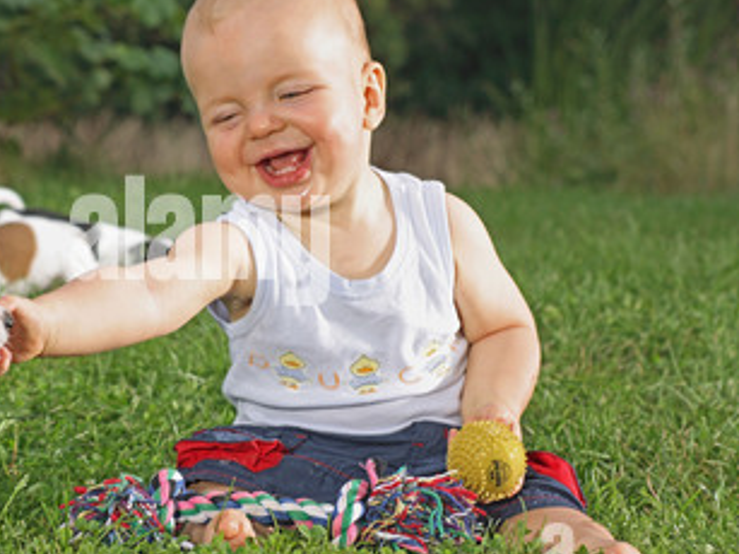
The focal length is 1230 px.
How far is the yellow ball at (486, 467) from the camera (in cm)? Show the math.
Edges: (486, 420), (486, 504)
True size ≈ 17.5 cm
Size in the image = 504 − 420 = 84 px
Depth = focal length × true size / size in the image = 1230 × 17.5 / 84 = 256.2 cm
